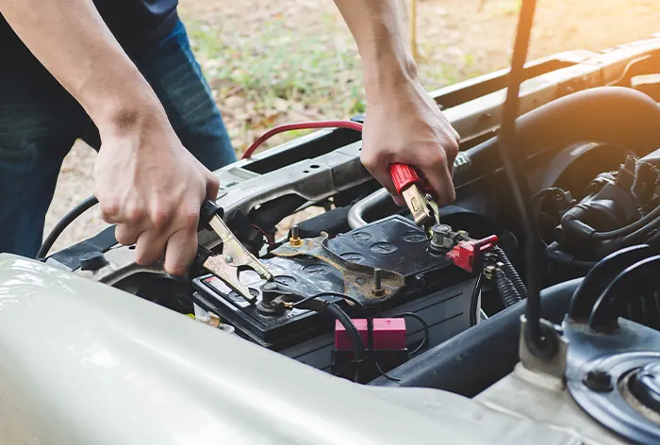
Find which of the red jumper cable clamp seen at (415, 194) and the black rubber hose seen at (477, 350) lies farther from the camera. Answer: The red jumper cable clamp
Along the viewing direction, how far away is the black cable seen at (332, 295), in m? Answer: About 1.161 m
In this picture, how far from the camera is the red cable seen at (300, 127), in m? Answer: About 1.646 m
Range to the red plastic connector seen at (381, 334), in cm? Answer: About 113.2 cm
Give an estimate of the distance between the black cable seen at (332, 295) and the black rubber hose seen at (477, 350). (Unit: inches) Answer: About 7.1 in
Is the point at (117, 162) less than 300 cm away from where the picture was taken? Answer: Yep
